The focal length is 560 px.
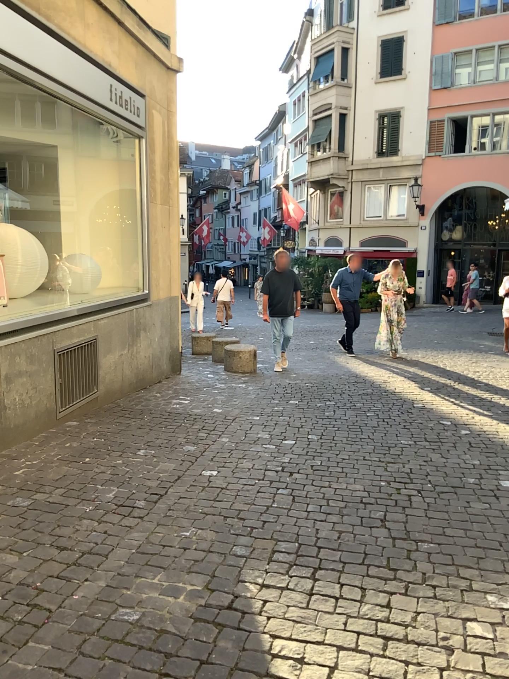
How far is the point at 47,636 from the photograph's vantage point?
203cm

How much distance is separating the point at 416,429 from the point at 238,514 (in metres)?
2.38

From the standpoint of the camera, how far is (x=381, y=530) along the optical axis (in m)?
2.97

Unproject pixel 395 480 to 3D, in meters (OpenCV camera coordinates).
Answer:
(0.94, 0.98, 3.74)

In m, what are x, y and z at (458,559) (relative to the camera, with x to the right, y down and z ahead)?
(0.97, 1.08, 2.67)

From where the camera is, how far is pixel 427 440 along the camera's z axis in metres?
4.65

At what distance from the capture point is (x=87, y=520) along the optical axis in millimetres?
2975

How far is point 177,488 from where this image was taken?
11.4ft

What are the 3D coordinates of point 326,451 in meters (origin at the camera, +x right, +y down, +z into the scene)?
(0.56, 0.91, 4.33)

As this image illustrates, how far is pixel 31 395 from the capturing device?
14.1 ft

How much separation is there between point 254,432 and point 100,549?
223 cm

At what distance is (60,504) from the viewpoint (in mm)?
3148

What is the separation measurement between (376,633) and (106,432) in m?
2.97

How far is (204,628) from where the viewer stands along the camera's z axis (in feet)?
6.91

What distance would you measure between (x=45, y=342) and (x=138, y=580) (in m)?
2.48

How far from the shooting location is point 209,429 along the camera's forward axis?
15.7 feet

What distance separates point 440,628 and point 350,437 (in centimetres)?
257

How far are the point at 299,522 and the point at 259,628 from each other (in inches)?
37.9
